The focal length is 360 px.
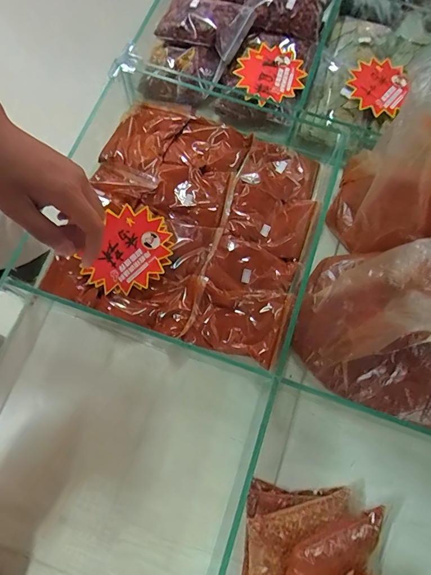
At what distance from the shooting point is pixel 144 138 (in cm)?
65.2

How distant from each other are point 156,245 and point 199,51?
38.1 cm

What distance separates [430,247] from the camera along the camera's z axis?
0.418 m

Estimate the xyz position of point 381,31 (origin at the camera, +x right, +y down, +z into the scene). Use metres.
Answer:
(0.319, -0.490, 0.687)

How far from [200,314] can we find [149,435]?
0.614 ft

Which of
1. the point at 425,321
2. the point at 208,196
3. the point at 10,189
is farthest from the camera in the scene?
the point at 208,196

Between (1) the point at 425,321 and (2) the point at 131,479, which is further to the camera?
(2) the point at 131,479

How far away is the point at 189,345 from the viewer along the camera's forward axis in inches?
18.51

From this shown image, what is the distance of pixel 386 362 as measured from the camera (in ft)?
1.621

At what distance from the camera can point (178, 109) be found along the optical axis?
0.637m

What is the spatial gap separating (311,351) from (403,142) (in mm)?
297

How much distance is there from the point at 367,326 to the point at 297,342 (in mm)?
107

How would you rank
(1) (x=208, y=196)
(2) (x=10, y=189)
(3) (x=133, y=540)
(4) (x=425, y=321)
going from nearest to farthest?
(2) (x=10, y=189) < (4) (x=425, y=321) < (3) (x=133, y=540) < (1) (x=208, y=196)

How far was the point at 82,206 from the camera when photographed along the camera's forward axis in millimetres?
332

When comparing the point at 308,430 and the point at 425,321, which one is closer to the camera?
the point at 425,321

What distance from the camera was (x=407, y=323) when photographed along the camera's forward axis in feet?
1.333

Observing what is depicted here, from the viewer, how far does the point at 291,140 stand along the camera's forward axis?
2.164ft

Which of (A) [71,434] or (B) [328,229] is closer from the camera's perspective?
(A) [71,434]

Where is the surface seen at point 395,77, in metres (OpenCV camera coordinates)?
(0.317, -0.371, 0.633)

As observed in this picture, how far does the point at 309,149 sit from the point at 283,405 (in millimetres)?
445

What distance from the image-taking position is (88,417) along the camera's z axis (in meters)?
0.514

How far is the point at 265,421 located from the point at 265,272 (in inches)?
8.74

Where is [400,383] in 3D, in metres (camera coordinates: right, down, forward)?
(0.250, 0.131, 0.485)
